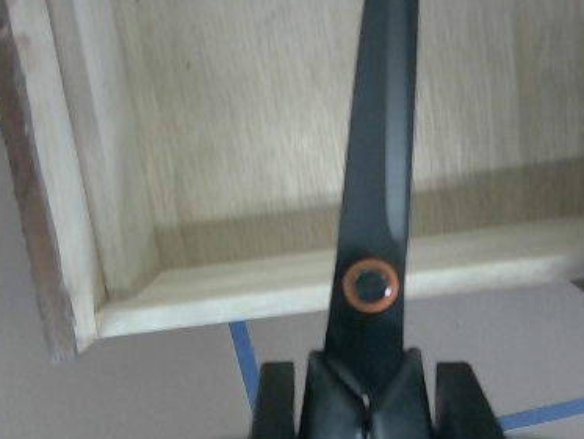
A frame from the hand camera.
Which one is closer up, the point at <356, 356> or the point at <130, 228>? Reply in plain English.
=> The nearer one is the point at <356, 356>.
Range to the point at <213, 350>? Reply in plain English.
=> 433 millimetres, roughly.
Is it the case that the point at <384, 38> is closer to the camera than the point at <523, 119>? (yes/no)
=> Yes
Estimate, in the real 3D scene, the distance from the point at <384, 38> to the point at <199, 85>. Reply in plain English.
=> They're about 157 millimetres apart.
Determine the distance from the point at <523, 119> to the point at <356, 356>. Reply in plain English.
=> 171 millimetres
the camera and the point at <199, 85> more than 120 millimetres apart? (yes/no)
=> Yes
